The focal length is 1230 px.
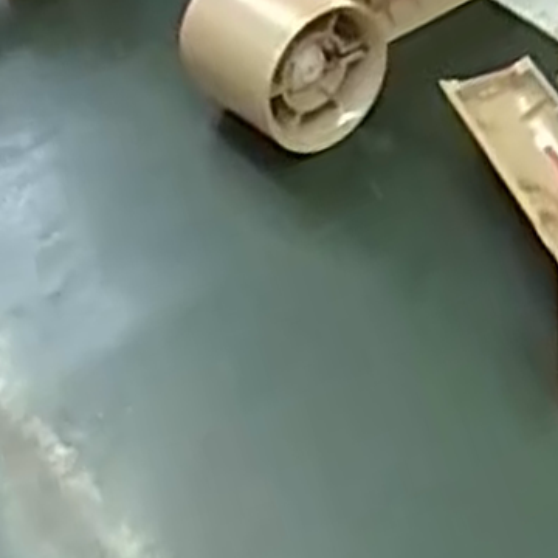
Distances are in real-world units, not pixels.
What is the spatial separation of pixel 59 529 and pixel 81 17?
0.27 metres

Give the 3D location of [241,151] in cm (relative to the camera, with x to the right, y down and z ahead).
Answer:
(-1.4, -4.8, 46.1)

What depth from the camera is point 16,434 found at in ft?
1.26

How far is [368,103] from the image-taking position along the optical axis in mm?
468

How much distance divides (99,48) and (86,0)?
0.04 meters

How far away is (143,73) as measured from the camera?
0.50 meters

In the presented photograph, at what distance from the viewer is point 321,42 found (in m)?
0.44

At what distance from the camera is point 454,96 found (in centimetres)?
42.2

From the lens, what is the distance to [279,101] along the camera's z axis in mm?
440

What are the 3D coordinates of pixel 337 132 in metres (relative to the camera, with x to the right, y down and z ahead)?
(0.022, -0.056, 0.465)

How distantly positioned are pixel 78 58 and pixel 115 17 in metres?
0.03

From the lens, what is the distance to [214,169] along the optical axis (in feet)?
1.49

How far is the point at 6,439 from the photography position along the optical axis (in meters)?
0.38

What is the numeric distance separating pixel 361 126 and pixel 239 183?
0.05 meters

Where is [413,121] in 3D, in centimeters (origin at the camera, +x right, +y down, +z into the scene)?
(5.1, -6.0, 46.8)

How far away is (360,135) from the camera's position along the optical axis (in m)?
0.47
